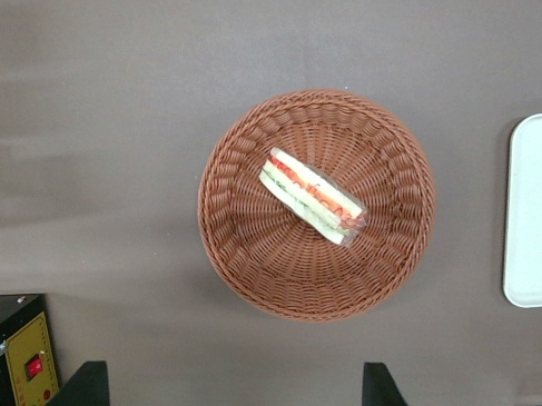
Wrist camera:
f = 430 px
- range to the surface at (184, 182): 58.7 centimetres
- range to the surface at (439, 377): 62.5 centimetres
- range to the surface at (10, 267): 61.4 centimetres
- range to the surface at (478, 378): 62.4 centimetres
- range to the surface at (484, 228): 58.7 centimetres
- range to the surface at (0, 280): 61.8 centimetres
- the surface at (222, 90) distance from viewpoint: 56.5 centimetres
